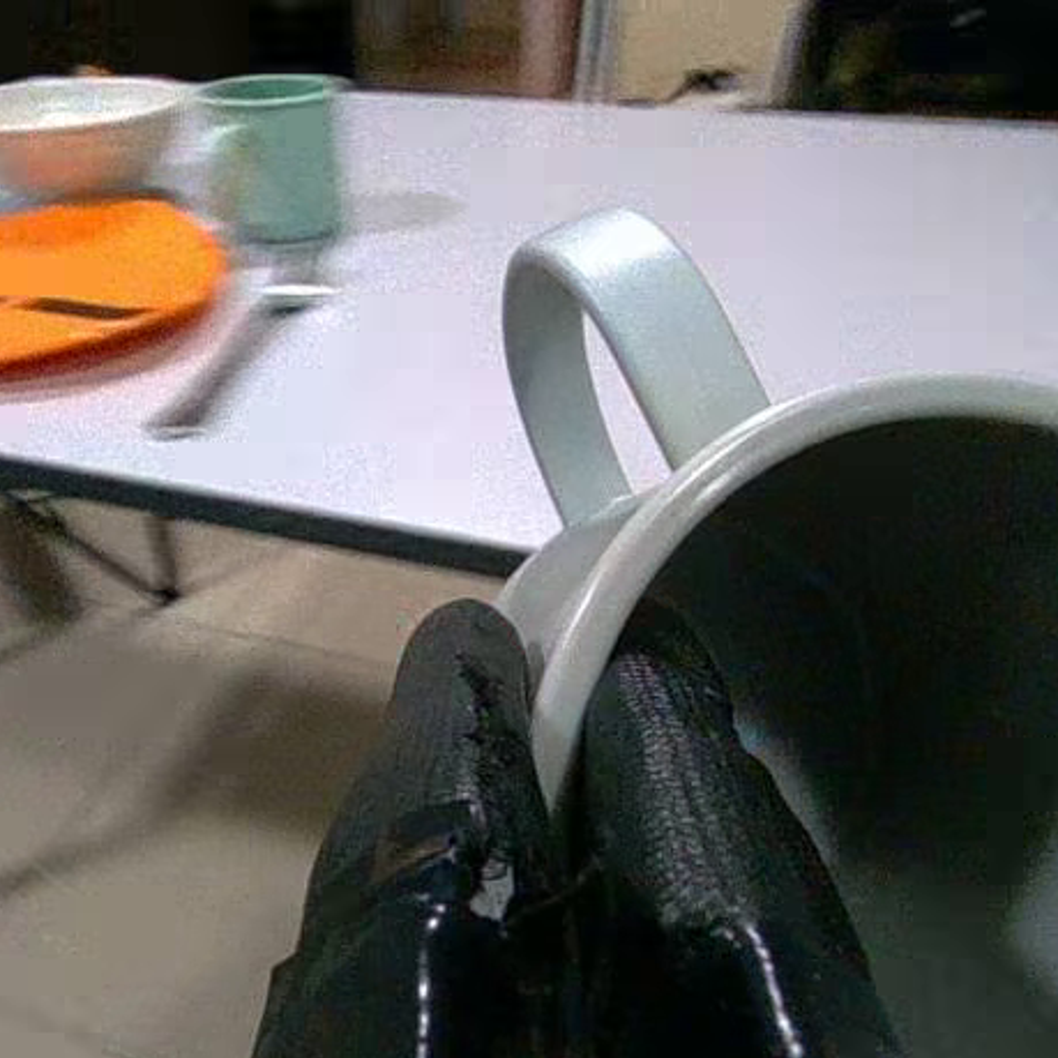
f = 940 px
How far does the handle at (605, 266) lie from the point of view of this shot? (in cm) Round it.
10 cm

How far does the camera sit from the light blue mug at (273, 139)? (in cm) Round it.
47 cm

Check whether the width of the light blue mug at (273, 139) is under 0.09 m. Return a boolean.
true

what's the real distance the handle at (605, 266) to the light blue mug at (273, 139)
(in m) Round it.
0.43 m

